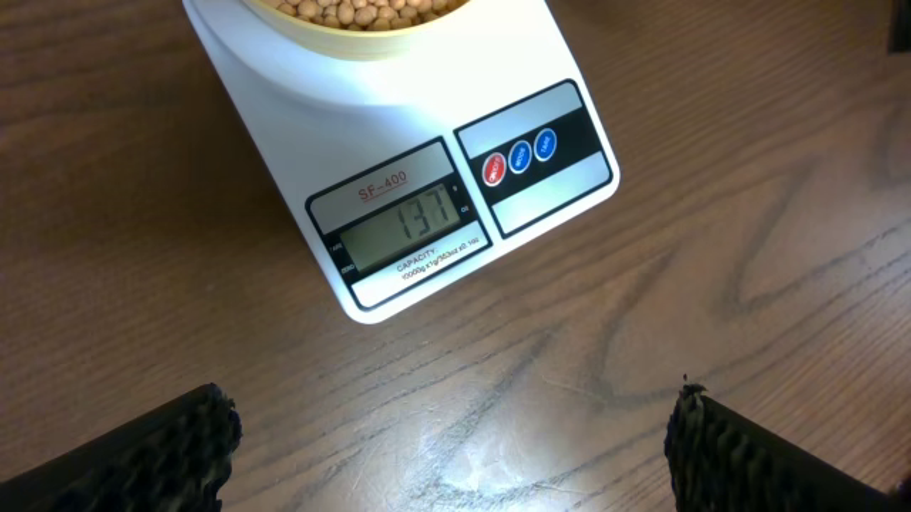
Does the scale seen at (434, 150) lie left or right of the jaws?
Pretty sure it's left.
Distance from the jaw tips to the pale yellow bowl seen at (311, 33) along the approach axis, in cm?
Roughly 10.5 centimeters ahead of the tips.
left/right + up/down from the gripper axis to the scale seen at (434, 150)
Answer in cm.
It's 1.1 centimeters left and 2.4 centimeters up in the gripper's frame.
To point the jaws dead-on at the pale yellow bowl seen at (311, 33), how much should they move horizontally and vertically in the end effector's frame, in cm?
Move 5.1 centimeters left and 7.2 centimeters up.
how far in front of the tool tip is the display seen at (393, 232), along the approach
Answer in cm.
The display seen at (393, 232) is 11.7 centimeters ahead.
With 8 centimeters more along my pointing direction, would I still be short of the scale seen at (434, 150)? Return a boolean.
True
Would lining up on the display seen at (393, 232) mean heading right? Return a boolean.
False
